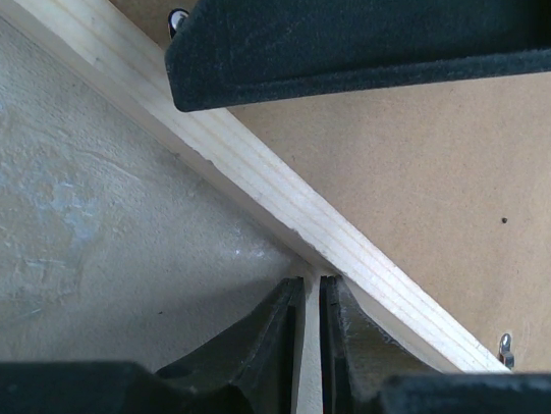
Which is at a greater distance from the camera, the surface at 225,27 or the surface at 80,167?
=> The surface at 80,167.
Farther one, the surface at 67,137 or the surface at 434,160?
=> The surface at 434,160.
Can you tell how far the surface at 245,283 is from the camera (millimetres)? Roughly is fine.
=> 143 millimeters.
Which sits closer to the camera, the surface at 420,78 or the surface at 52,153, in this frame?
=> The surface at 420,78.
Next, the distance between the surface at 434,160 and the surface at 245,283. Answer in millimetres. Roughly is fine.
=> 90 millimeters.
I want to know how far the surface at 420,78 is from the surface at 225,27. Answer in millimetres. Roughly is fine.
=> 38 millimeters.
